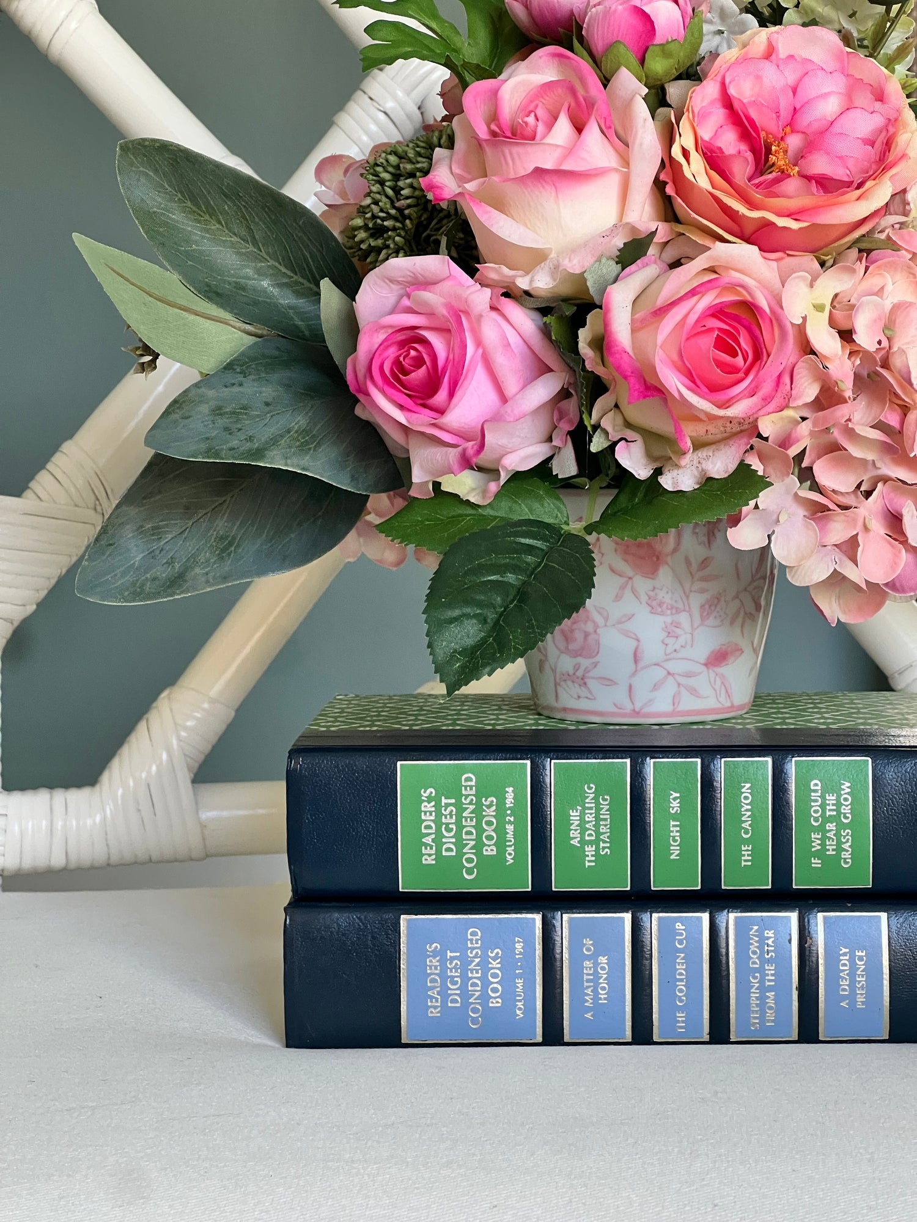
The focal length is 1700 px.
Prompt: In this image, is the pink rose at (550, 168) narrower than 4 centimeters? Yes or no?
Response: no

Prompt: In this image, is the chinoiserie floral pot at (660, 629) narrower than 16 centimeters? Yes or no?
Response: yes

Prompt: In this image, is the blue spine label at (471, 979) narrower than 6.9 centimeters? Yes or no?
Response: yes

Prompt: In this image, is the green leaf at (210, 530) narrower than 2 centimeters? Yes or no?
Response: no

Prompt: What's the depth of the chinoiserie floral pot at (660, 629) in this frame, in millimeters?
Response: 527 millimeters, roughly.

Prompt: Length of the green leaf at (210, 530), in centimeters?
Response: About 8.6 centimeters.

